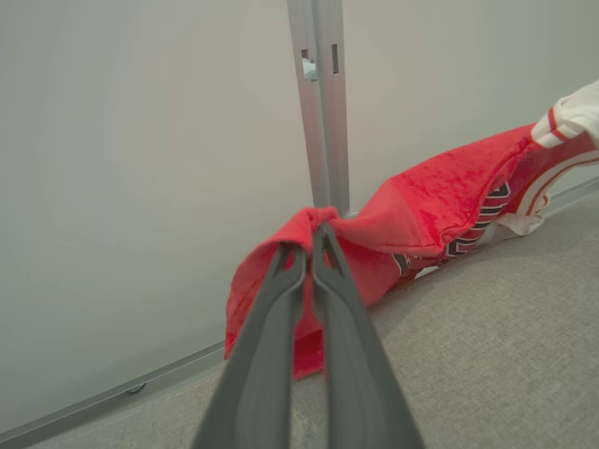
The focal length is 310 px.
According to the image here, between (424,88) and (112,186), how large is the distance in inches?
17.42

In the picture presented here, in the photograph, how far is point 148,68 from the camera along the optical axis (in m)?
0.304

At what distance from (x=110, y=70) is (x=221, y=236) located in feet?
0.765

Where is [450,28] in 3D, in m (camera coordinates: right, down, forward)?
(0.211, -0.274, 0.409)

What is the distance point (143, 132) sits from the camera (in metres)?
0.331

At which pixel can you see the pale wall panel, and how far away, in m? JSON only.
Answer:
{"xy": [86, 156], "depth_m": 0.322}

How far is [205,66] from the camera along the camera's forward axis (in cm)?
32.2

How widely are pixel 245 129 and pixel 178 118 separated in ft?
0.253

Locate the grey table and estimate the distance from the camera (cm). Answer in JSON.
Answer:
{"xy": [523, 342], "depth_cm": 18.3}

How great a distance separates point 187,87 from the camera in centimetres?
32.5

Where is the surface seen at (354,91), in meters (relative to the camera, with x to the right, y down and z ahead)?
(0.076, -0.182, 0.410)

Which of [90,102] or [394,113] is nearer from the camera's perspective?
[90,102]

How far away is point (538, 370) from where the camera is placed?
16.6 centimetres

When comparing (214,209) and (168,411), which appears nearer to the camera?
(168,411)

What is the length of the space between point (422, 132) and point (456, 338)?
376mm

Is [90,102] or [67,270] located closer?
[90,102]

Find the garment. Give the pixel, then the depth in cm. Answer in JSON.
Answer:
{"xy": [436, 199], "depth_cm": 18.7}

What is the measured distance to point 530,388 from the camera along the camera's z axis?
158mm

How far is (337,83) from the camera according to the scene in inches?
15.47

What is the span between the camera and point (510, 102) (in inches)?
20.08
